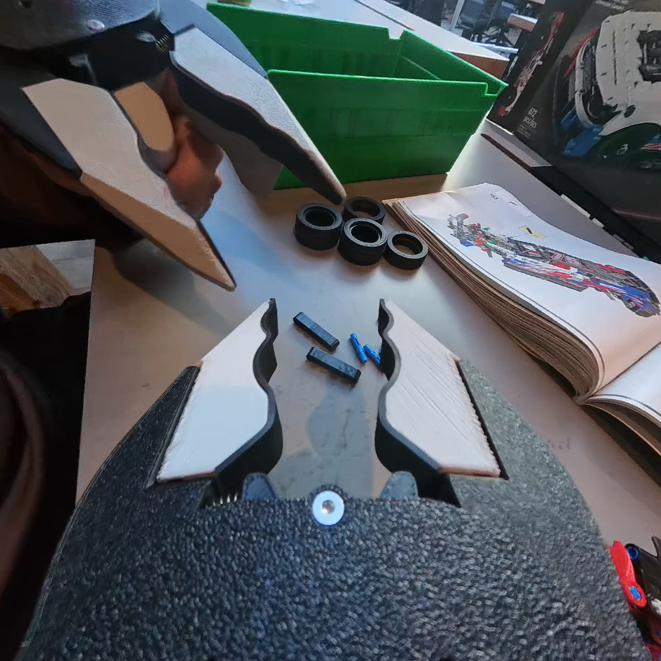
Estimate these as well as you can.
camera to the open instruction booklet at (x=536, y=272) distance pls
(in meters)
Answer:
0.253 meters.
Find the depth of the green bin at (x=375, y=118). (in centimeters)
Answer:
28.0 centimeters.
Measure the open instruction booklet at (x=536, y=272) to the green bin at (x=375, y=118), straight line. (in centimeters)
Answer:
21.7 centimeters.
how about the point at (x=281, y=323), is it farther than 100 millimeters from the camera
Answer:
Yes.
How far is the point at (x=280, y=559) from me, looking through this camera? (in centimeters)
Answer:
4.5 centimeters.
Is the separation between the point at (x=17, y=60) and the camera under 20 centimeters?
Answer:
Yes.
